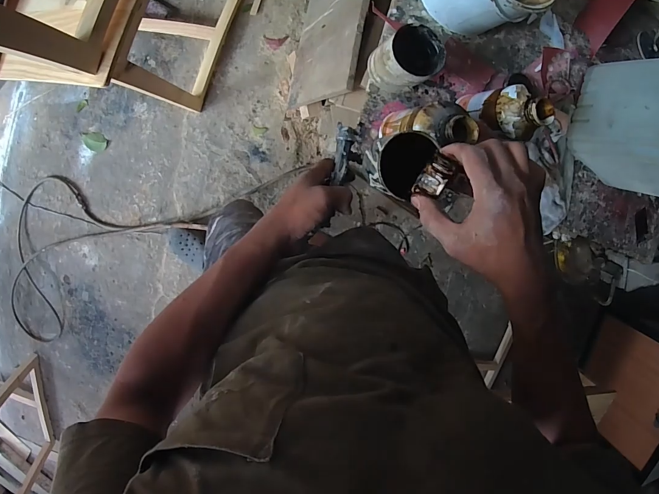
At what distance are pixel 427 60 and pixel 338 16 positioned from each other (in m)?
0.538

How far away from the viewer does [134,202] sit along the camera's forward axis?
1223mm

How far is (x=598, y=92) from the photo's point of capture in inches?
24.09

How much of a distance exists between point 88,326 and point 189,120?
90.8 cm

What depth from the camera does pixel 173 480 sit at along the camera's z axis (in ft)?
0.556

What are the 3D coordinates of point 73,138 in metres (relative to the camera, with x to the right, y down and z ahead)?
(-0.992, -0.432, 1.150)

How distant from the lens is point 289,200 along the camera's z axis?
0.423 metres

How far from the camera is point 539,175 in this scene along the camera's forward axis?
12.99 inches

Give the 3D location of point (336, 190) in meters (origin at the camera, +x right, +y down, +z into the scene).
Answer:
(0.008, -0.066, 0.433)

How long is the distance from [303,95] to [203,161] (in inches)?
16.71

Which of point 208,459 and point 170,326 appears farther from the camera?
point 170,326

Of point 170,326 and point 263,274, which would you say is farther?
point 263,274

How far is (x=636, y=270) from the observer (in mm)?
1278

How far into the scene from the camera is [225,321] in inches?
15.43

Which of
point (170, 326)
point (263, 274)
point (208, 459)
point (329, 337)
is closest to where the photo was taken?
point (208, 459)

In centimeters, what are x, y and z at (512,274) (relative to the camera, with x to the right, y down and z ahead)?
(16.3, 2.3, 30.6)

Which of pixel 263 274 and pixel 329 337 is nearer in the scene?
pixel 329 337

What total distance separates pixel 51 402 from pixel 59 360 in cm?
26.8

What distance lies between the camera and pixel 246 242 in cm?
39.9

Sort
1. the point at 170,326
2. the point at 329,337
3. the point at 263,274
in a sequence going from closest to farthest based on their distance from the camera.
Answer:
the point at 329,337, the point at 170,326, the point at 263,274

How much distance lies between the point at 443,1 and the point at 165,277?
121.3 centimetres

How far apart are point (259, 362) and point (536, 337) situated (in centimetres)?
25.2

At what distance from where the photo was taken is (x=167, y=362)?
1.133 feet
